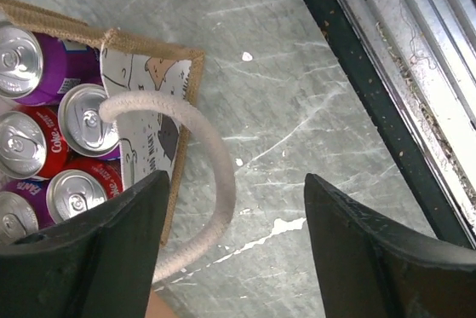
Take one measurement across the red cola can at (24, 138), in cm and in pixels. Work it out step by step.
Actual size ≈ 5.8 cm
Endpoints: (14, 109), (40, 179)
Apparent size = sqrt((40 - 14)^2 + (179 - 109)^2) = 75 px
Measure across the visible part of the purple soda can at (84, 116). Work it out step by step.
Actual size ≈ 5.4 cm
Endpoints: (75, 87), (97, 158)
Apparent size = sqrt((97 - 75)^2 + (158 - 87)^2) = 74 px
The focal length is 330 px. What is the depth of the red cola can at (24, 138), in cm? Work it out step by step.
Distance from the camera = focal length * actual size / apparent size = 330 * 5.8 / 75 = 25.5 cm
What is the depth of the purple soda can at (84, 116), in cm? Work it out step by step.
Distance from the camera = focal length * actual size / apparent size = 330 * 5.4 / 74 = 24.1 cm
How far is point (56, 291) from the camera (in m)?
0.063
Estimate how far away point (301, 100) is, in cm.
32.5
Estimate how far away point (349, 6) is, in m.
0.306
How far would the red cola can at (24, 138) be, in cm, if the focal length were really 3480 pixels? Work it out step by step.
Distance from the camera = focal length * actual size / apparent size = 3480 * 5.8 / 75 = 269.1 cm
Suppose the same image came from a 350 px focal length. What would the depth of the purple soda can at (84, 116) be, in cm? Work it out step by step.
Distance from the camera = focal length * actual size / apparent size = 350 * 5.4 / 74 = 25.5 cm
